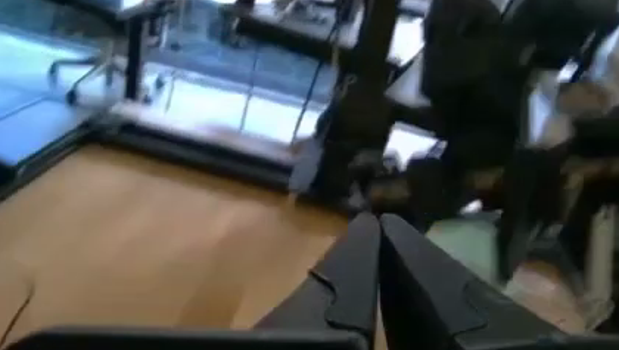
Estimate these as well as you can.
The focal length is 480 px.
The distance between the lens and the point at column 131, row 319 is 0.450 m.
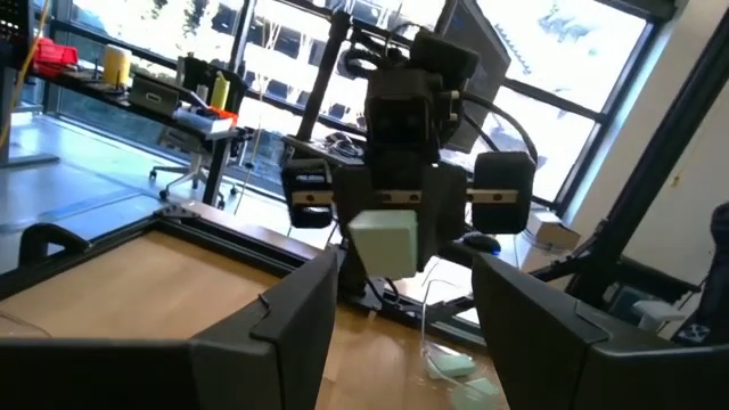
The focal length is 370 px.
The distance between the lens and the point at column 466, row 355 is 0.623 m.
